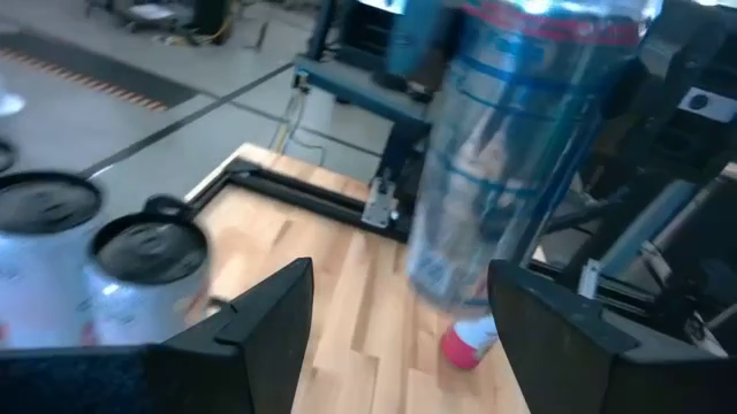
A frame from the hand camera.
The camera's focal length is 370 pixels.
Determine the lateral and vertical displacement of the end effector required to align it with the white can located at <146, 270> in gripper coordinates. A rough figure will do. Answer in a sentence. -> The sideways and vertical offset from the gripper's axis to the white can located at <146, 270> is 12 cm to the left and 3 cm down.
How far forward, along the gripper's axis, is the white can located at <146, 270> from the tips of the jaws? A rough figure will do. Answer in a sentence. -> Only counting the approach direction, the white can located at <146, 270> is forward of the fingertip plane by 6 cm.
